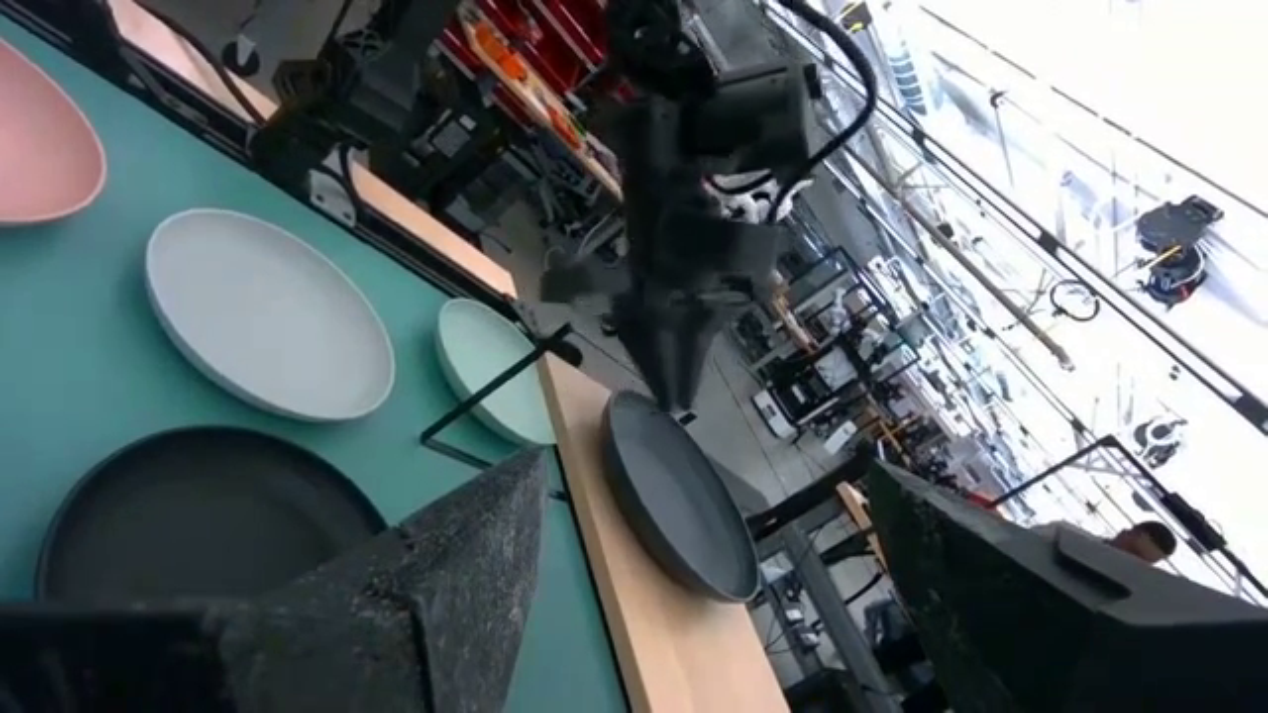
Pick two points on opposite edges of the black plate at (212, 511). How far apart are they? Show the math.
True size ~ 17.2 cm
Edges: (54, 521), (369, 503)
Size in pixels = sqrt((369 - 54)**2 + (521 - 503)**2) = 316 px
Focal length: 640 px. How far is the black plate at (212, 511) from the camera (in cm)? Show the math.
Depth = focal length * true size / size in pixels = 640 * 17.2 / 316 = 34.8 cm
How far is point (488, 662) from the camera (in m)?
0.079
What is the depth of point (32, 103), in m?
0.426
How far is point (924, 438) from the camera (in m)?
4.675
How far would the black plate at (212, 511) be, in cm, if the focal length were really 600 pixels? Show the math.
Depth = focal length * true size / size in pixels = 600 * 17.2 / 316 = 32.7 cm
